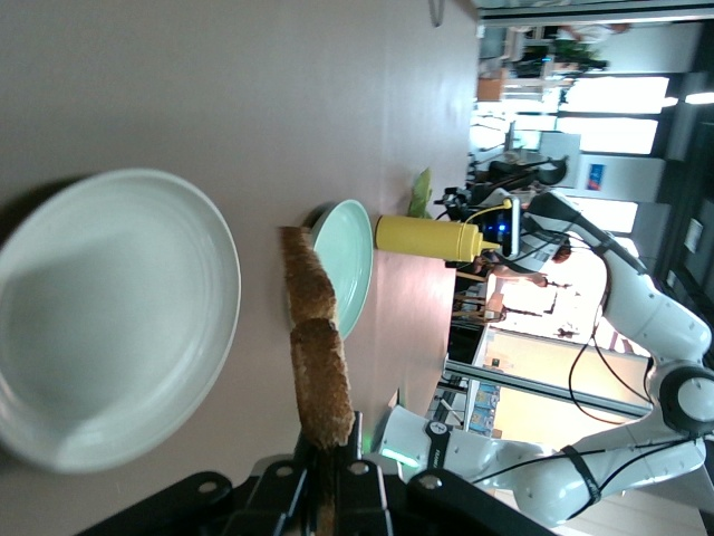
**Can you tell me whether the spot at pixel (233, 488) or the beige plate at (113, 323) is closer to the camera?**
The spot at pixel (233, 488).

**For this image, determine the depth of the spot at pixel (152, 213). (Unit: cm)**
Approximately 31.1 cm.

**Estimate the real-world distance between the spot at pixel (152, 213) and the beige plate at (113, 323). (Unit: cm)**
Approximately 8.2 cm.

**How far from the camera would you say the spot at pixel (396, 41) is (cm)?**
Approximately 71.1 cm.

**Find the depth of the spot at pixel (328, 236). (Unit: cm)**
Approximately 58.0 cm.

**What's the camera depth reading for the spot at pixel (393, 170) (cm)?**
Approximately 79.8 cm.

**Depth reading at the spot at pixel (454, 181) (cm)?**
Approximately 133.5 cm.

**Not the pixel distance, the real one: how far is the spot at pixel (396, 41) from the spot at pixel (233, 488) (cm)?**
Approximately 74.6 cm.

